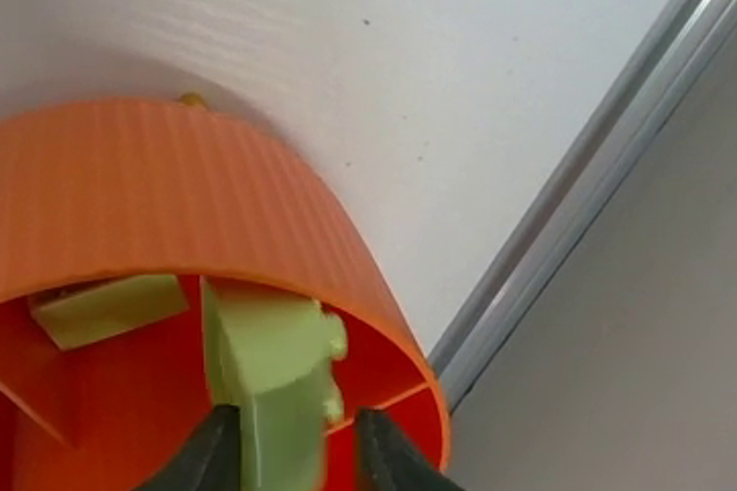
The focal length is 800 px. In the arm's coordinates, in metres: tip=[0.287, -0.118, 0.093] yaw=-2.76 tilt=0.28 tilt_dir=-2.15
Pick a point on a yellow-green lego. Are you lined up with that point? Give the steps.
Yellow-green lego: pixel (275, 343)
Going straight down, the gripper lands at: (295, 417)
Gap right in the picture ≈ -0.002 m
Gap up in the picture ≈ 0.015 m
Picture right, in the arm's axes = (cos(yaw), sin(yaw)) = (cos(-2.76), sin(-2.76)) = (-0.928, -0.372)
Picture up, in the arm's axes = (-sin(yaw), cos(yaw)) = (0.372, -0.928)
Move = gap right · picture right + gap up · picture up = -0.002 · (-0.928, -0.372) + 0.015 · (0.372, -0.928) = (0.007, -0.013) m
New position = tip + move = (0.287, -0.118) + (0.007, -0.013) = (0.294, -0.131) m
Length of the move = √(0.007² + (-0.013)²) = 0.015 m
Lined up (within 0.02 m)? 0.015 < 0.02, so yes
